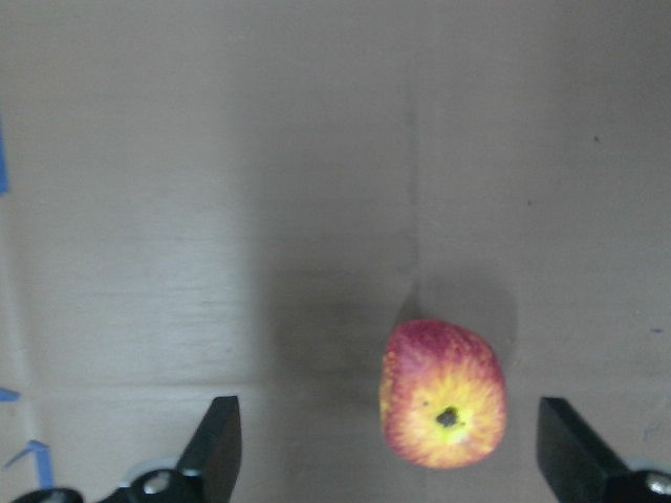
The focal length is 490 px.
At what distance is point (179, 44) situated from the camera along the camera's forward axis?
24.4 centimetres

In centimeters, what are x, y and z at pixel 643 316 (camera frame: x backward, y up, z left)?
(-26.4, -3.6, -16.2)

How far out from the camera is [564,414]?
0.407 feet

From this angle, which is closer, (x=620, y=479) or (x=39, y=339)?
(x=620, y=479)

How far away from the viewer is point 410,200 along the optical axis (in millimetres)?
256

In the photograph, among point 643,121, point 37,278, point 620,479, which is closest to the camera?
point 620,479

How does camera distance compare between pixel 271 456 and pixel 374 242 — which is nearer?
pixel 374 242

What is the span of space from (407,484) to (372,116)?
208 millimetres

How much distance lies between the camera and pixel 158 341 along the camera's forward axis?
273mm

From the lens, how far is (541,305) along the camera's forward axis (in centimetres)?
26.4

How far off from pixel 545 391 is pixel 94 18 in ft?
1.009

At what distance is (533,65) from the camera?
24.3cm

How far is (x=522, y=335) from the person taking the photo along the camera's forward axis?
267mm

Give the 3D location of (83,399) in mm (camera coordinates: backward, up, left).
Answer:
(-280, -85, 150)

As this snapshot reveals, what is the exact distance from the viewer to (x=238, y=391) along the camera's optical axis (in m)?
0.277

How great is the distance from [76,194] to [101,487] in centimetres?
17.4

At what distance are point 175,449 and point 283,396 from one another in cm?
7.2

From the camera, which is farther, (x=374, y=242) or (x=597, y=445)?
(x=374, y=242)

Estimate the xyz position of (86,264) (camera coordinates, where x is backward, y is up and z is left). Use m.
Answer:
(-0.266, -0.007, 0.141)

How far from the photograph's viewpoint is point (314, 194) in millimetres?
256

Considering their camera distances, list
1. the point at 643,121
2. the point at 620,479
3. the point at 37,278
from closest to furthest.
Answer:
the point at 620,479
the point at 643,121
the point at 37,278

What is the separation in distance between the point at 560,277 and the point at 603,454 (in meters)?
0.168

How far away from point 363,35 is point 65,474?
0.300 meters
